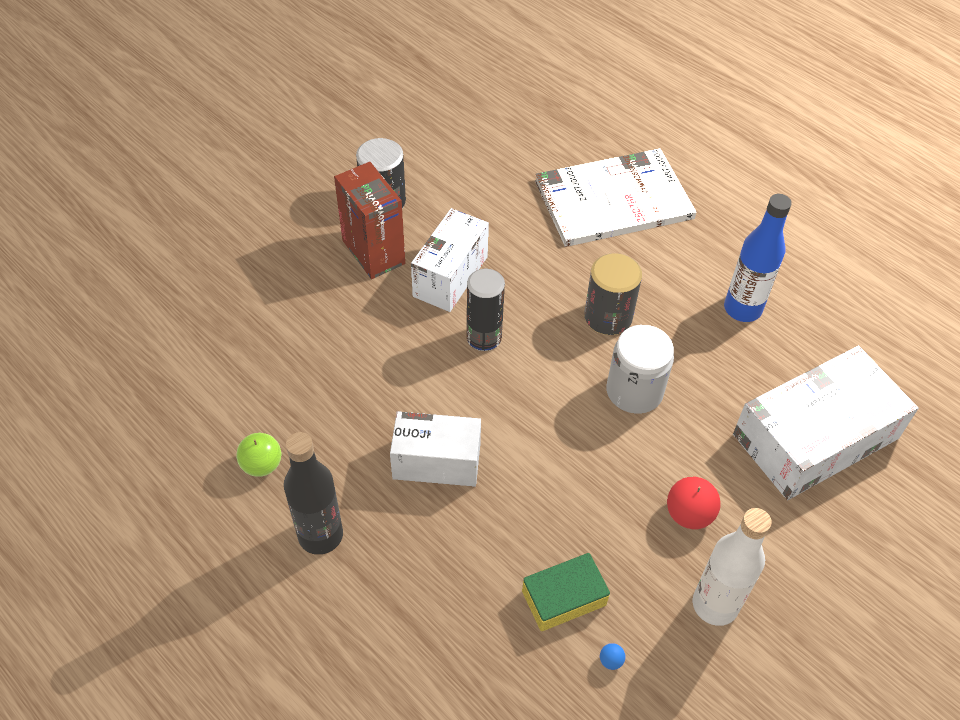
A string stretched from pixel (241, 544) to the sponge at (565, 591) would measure 1.4 feet.
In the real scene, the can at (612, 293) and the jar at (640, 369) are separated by 0.5 feet, point to point.
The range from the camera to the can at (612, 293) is 5.0 feet.
